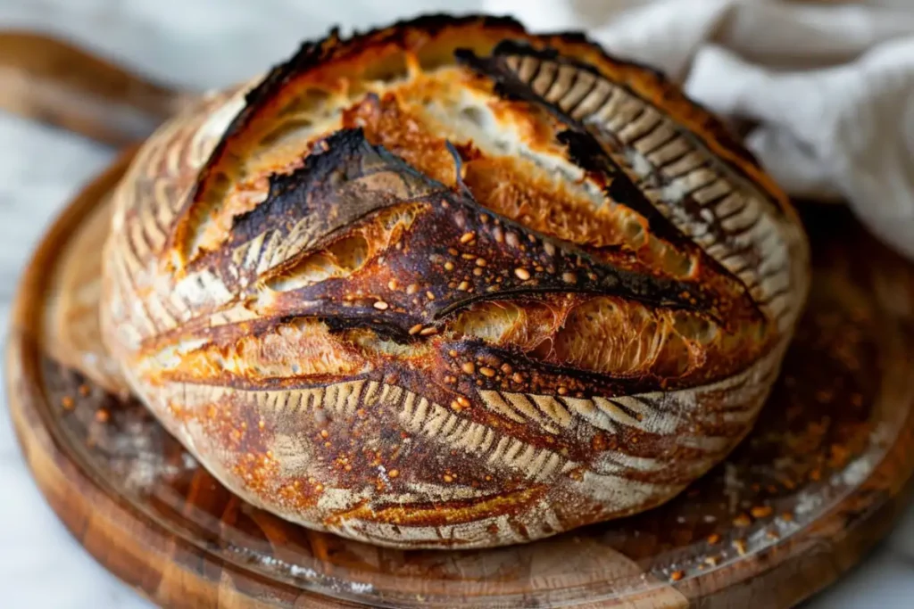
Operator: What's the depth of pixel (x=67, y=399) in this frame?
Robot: 54 centimetres
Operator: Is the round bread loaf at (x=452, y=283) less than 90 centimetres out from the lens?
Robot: Yes
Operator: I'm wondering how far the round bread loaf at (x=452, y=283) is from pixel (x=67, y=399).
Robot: 17 centimetres
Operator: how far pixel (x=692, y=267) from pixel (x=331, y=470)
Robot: 13 centimetres
